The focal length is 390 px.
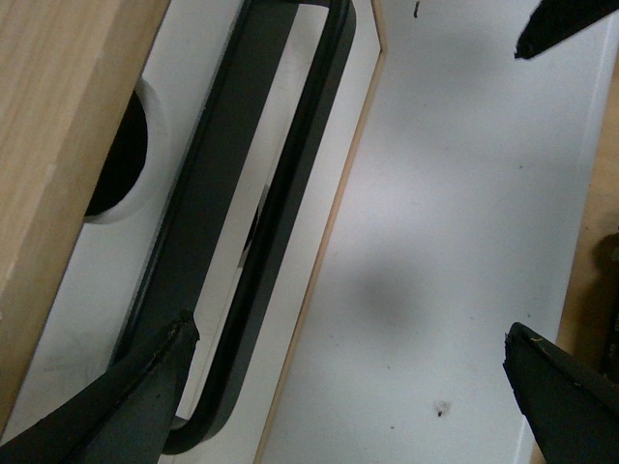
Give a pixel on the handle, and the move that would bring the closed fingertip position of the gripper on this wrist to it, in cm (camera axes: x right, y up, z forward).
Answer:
[280,192], offset (-1.8, 3.6, 2.2)

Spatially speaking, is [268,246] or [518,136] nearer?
[268,246]

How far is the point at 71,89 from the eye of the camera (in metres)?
0.087

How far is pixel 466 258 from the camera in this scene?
0.259 meters

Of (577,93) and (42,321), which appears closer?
(42,321)

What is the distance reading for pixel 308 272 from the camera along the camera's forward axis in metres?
0.273

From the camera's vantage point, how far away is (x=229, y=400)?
4.73 inches

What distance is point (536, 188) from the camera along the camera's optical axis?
0.256 metres

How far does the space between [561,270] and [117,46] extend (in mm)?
262

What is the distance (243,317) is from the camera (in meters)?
0.117

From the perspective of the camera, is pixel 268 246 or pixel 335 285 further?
pixel 335 285

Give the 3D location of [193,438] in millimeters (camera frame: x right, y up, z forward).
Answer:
(-34, -60, 113)

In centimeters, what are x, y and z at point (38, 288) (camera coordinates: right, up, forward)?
(-6.3, -1.2, 8.9)

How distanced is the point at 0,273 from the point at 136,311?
0.040 metres

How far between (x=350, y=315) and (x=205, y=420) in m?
0.171

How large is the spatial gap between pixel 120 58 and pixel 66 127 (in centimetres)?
2.1

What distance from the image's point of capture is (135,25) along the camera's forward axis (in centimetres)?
9.4

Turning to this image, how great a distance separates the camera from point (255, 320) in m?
0.122
